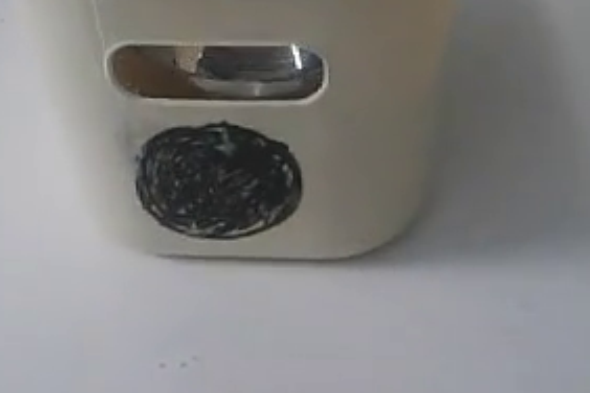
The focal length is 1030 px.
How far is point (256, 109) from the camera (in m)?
0.38
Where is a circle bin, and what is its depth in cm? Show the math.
Pixel: (319, 176)
Edges: (19, 8), (455, 8)
Size in the image = 455 - 19 = 436 px
True size: about 15.7 cm
Distance = focal length * true size / size in the image = 1030 * 15.7 / 436 = 37.1 cm
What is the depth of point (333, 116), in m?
0.38
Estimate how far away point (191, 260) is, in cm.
45.1
